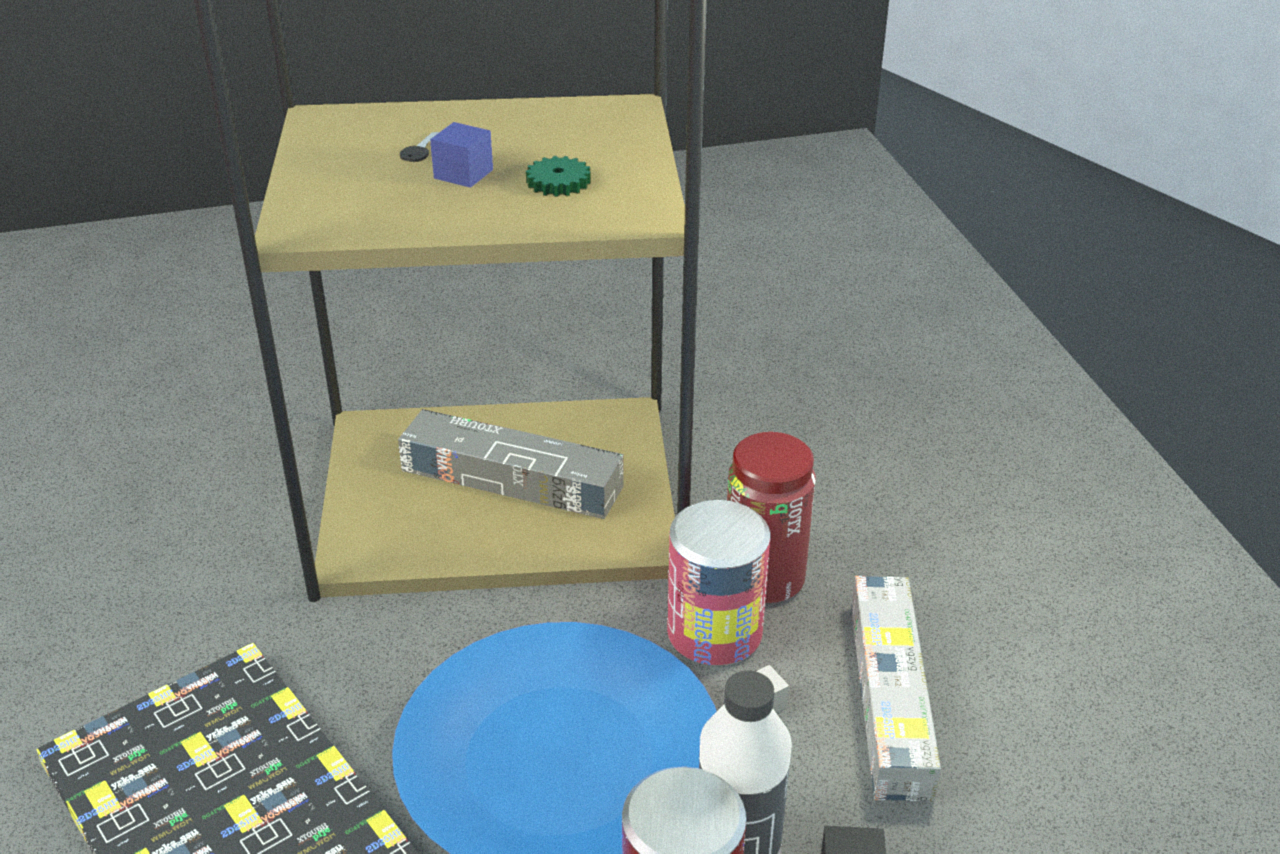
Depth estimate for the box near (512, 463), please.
Its depth is about 48 inches.

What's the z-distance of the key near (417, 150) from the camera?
Its depth is about 42 inches.

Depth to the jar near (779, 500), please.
The camera is 42 inches from the jar near (779, 500).

